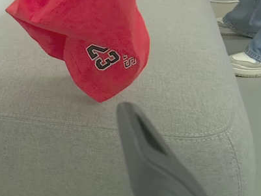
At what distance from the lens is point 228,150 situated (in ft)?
1.46

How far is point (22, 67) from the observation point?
0.51 metres

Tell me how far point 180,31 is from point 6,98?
1.210 ft

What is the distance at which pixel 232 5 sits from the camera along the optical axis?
1.99 m

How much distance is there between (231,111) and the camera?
48.2cm

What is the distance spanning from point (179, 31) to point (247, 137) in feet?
0.88

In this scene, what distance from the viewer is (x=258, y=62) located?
1.27 metres

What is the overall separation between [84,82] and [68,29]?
0.329ft

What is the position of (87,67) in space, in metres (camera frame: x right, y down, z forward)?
(-0.054, -0.039, 0.397)

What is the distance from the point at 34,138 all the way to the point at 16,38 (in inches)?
10.41

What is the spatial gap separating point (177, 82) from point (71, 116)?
0.548ft

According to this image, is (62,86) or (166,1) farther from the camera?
(166,1)

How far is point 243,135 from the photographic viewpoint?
47.4 cm

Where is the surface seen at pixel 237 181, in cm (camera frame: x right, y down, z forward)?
(13.7, 10.9, 45.6)

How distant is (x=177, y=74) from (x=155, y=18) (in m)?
0.24

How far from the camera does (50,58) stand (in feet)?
1.75

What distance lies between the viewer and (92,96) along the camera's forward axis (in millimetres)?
434

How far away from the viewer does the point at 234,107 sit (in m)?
0.50

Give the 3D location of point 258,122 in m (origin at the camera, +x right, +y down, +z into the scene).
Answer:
(0.371, 0.072, 1.040)
